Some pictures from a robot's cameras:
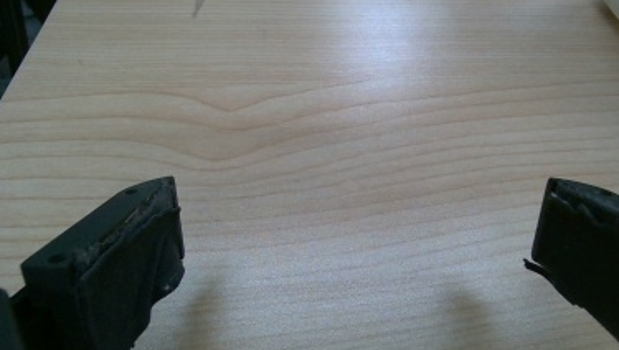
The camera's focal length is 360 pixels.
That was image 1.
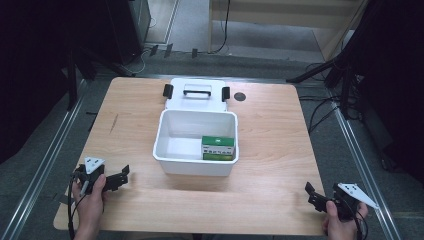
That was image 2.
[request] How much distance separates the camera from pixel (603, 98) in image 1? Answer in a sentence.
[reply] The depth of pixel (603, 98) in image 1 is 18.3 centimeters.
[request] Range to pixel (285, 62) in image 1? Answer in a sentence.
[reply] Pixel (285, 62) in image 1 appears at a camera distance of 19.3 centimeters.
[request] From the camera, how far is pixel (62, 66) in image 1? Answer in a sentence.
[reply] The estimated depth of pixel (62, 66) in image 1 from the camera is 18.6 centimeters.
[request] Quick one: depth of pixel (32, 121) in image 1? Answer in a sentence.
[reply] From where the picture was taken, pixel (32, 121) in image 1 is about 16.4 centimeters away.
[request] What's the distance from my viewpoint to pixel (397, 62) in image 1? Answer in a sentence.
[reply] The depth of pixel (397, 62) in image 1 is 19.6 centimeters.
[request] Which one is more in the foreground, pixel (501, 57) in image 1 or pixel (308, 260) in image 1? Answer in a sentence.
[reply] For pixel (501, 57) in image 1 versus pixel (308, 260) in image 1, closer to the camera is pixel (308, 260) in image 1.
